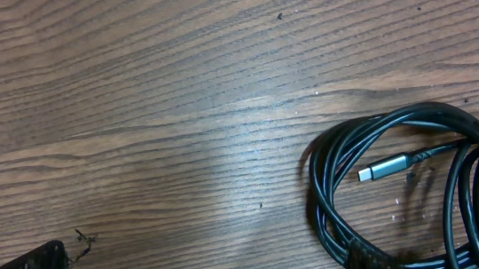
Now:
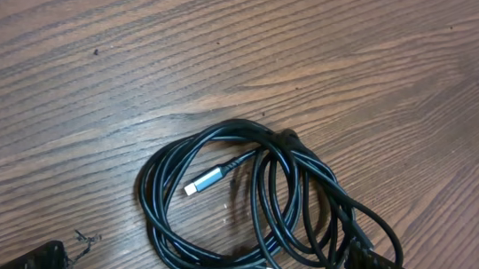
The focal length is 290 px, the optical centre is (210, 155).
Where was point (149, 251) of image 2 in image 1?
[306, 230]
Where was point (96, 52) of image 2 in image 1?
[280, 16]
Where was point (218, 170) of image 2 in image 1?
[403, 158]
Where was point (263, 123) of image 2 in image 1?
[468, 112]
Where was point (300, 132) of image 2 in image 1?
out of view
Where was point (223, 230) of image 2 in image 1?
[390, 227]
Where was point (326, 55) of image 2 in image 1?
out of view
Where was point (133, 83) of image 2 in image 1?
[313, 51]
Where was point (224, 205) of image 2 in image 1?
[396, 200]
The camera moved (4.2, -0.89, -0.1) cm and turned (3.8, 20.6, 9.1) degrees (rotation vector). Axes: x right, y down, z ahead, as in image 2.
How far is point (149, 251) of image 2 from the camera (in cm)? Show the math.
In image 1: (306, 230)
Lens distortion: small
Without the rotation = (306, 230) rotated by (-3.8, -20.6, -9.1) degrees = (211, 239)
Parallax in x = 211 - 149 = 62 px
Pixels from centre = 211 - 210 = 1 px
Depth = (focal length * move right - pixels from centre * move ahead) / parallax = (290 * 4.2 - 1 * (-0.1)) / 62 = (1218 - (-0.1)) / 62 = 1218.1 / 62 = 19.6 cm
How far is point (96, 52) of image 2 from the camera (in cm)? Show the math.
In image 1: (280, 16)
Lens distortion: small
Without the rotation = (280, 16) rotated by (-3.8, -20.6, -9.1) degrees = (154, 39)
Parallax in x = 154 - 96 = 58 px
Pixels from centre = 154 - 210 = -56 px
Depth = (focal length * move right - pixels from centre * move ahead) / parallax = (290 * 4.2 - (-56) * (-0.1)) / 58 = (1218 - 5.6) / 58 = 1212.4 / 58 = 20.9 cm
